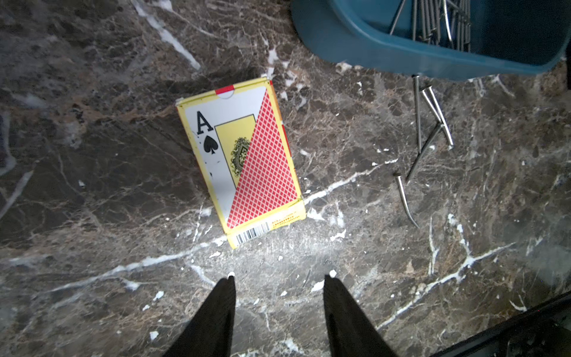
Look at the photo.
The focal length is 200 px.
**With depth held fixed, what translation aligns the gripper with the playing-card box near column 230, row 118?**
Left by 1.3 in, up by 2.3 in.

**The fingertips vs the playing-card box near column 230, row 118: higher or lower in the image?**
Lower.

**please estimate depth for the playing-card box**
5.4 in.

